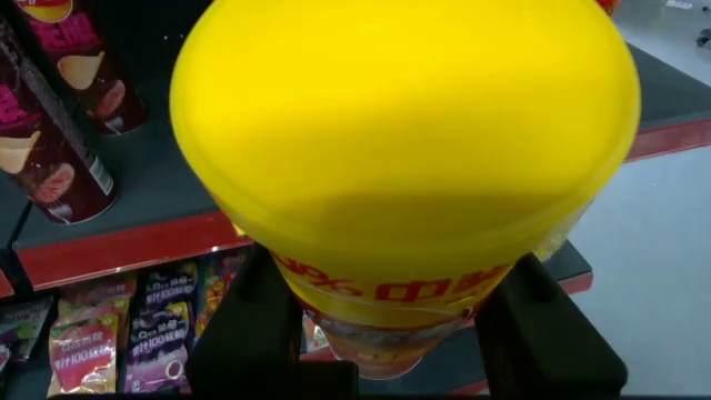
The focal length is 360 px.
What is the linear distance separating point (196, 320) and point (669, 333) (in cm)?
148.8

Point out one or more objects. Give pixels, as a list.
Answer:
- yellow-lidded chip can [400, 145]

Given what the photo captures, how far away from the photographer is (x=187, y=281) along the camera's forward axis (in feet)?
2.482

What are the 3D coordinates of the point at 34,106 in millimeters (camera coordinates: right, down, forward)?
(-252, -80, 283)

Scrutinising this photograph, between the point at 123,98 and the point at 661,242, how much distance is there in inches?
72.60

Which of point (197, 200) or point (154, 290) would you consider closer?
point (197, 200)

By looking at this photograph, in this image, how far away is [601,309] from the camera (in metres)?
1.289

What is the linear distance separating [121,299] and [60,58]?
51.7cm

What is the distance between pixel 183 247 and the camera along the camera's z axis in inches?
13.85

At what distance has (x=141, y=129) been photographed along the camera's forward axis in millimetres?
459

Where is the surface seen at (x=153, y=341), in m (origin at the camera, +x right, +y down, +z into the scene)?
(-0.379, 0.249, 0.677)

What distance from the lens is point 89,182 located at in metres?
0.338

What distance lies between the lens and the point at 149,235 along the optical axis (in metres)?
0.343

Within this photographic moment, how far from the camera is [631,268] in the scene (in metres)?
1.396

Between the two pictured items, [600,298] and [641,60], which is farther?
[600,298]

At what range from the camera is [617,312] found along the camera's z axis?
128.1 cm

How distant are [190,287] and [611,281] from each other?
56.69 inches

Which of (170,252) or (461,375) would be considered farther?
(461,375)
